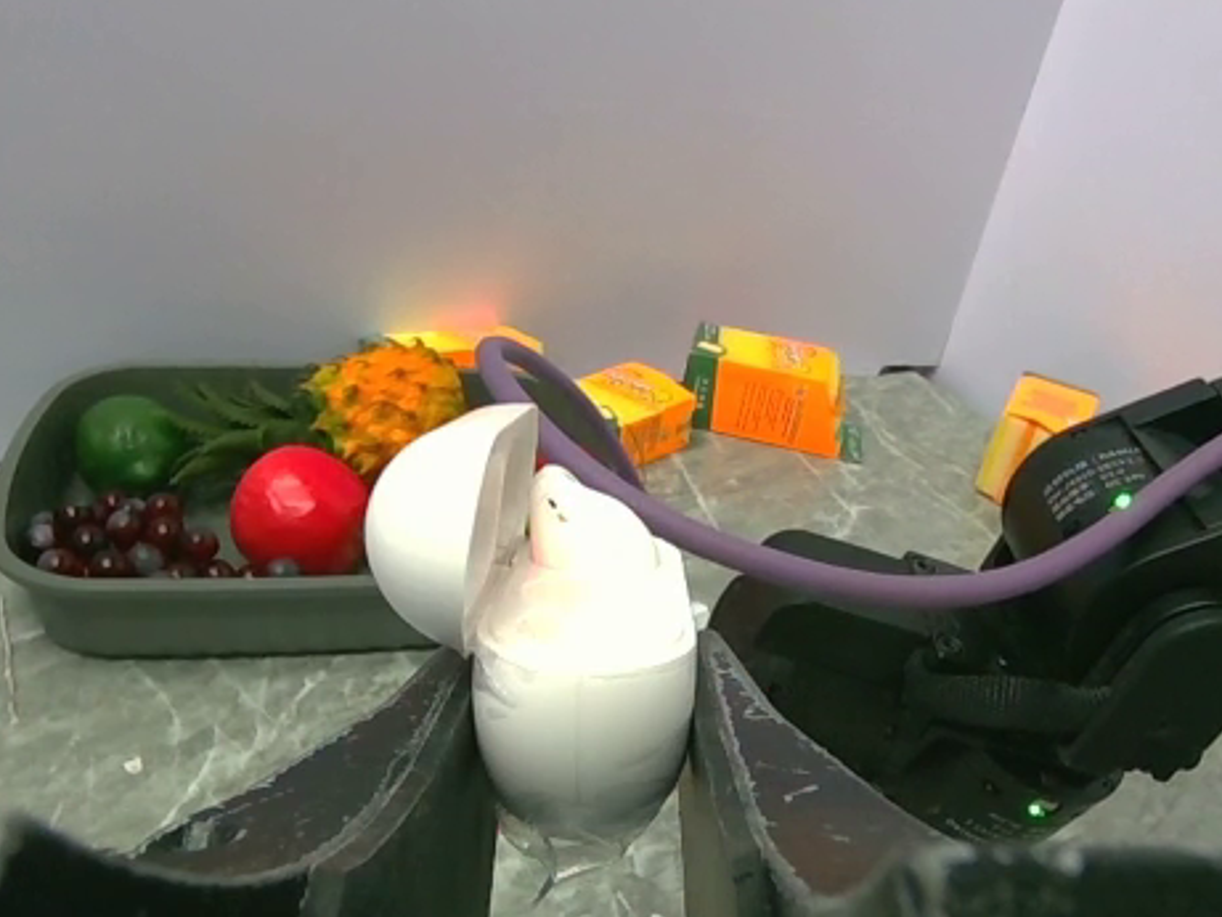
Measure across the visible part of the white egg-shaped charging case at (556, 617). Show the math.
Actual size ≈ 4.7 cm
Edge pixels: (449, 425), (660, 804)
Size in the image = √((660 − 449)² + (804 − 425)²) = 434 px
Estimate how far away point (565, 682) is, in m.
0.10
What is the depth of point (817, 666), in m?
0.28
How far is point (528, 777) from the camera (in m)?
0.11
